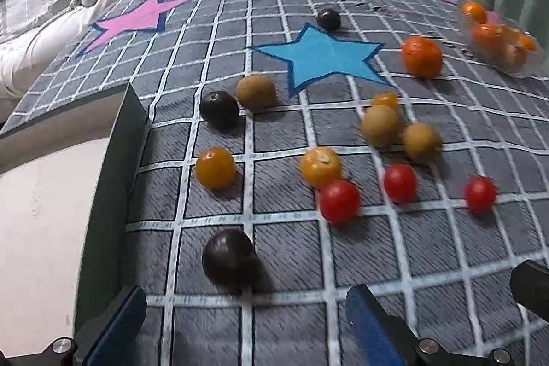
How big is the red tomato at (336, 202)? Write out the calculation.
Actual span ≈ 2.1 cm
Edges: (319, 211), (358, 191)
Apparent span = √((358 - 319)² + (211 - 191)²) = 44 px
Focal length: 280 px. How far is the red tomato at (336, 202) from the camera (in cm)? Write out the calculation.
Depth = focal length × actual span / apparent span = 280 × 2.1 / 44 = 13.4 cm
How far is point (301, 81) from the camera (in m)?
0.200
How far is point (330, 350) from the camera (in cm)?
11.1
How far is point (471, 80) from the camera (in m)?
0.185
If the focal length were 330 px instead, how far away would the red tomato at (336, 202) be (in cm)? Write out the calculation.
Depth = focal length × actual span / apparent span = 330 × 2.1 / 44 = 15.8 cm
